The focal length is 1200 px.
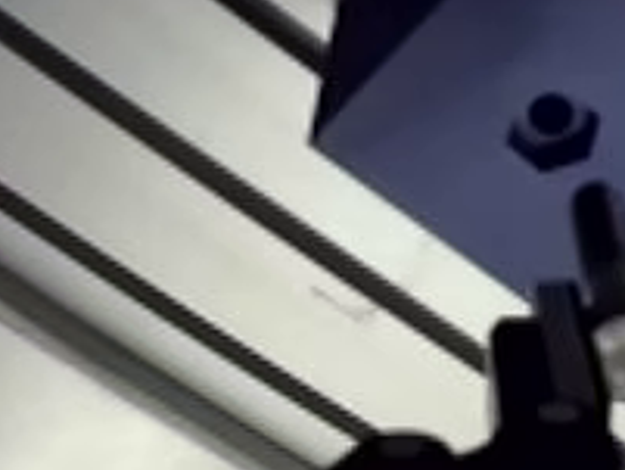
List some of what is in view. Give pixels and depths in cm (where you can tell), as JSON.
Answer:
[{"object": "bolt", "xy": [595, 253]}, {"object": "block", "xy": [477, 35], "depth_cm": 23.8}]

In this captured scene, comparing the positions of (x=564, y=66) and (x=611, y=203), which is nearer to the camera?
(x=611, y=203)

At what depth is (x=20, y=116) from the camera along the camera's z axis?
0.34 metres

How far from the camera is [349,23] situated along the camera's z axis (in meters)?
0.29

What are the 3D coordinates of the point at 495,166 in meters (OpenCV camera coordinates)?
(0.039, -0.015, 0.255)

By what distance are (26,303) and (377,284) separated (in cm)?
11.2

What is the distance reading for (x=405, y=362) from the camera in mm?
379

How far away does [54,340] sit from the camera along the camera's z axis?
14.79 inches

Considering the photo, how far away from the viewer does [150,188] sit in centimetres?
35.2

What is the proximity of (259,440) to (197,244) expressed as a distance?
8.2 centimetres

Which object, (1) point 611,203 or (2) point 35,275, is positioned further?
(2) point 35,275

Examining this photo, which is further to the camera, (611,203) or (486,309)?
(486,309)

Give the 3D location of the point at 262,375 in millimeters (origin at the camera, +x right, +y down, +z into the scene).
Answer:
(-17, 46, 393)

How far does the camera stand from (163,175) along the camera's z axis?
1.142 feet

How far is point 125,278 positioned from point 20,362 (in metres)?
0.04

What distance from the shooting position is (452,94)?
24.6 cm

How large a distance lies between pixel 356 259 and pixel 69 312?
0.314ft

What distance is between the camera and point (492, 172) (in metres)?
0.26
